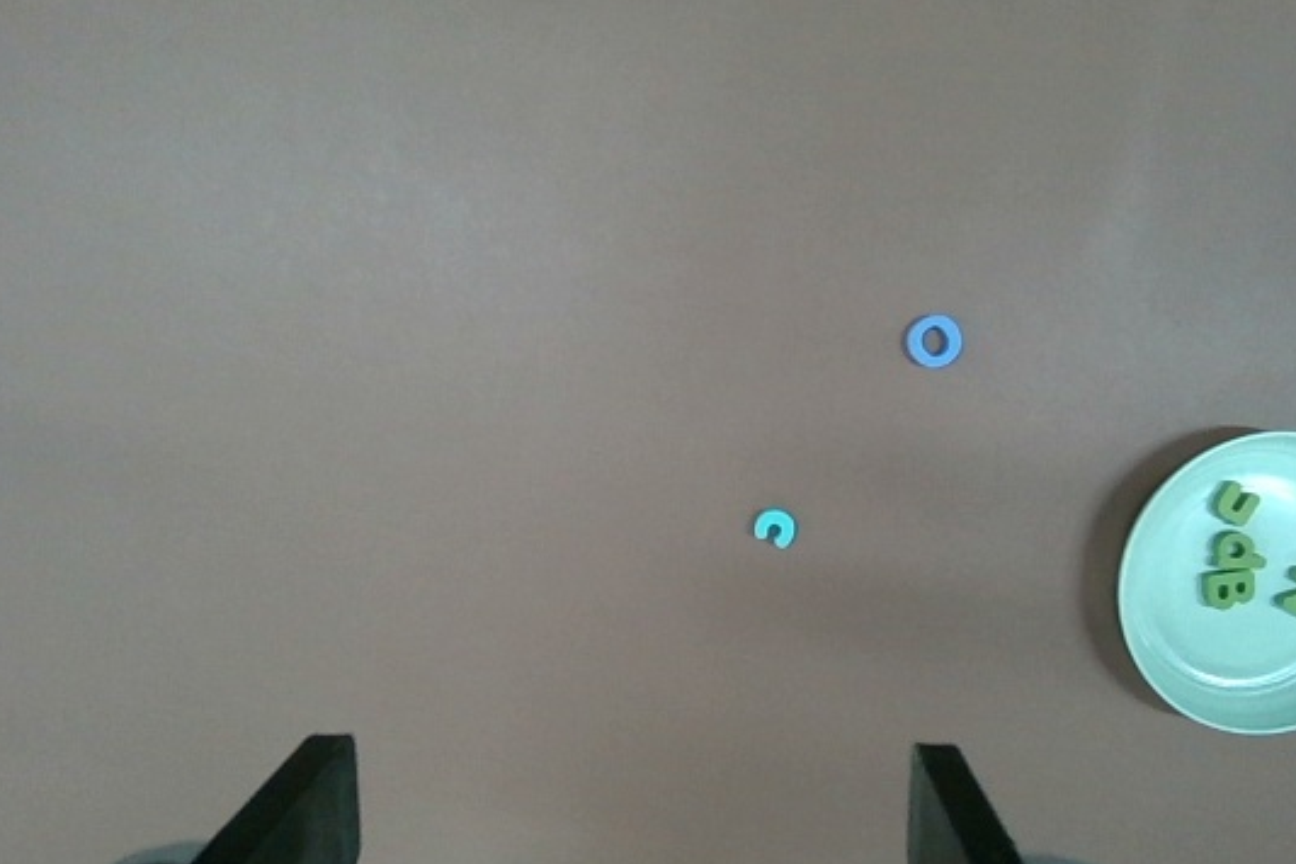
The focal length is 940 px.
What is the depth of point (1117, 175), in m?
0.59
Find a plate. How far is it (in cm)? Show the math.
Position in the image: (1282, 518)
Endpoints: (1270, 433), (1270, 731)
Apparent span = 731 - 433 = 298 px
Actual span ~ 19.7 cm
Depth = focal length * actual span / apparent span = 940 * 19.7 / 298 = 62.1 cm
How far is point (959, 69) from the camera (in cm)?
57.7
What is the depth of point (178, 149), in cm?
56.6
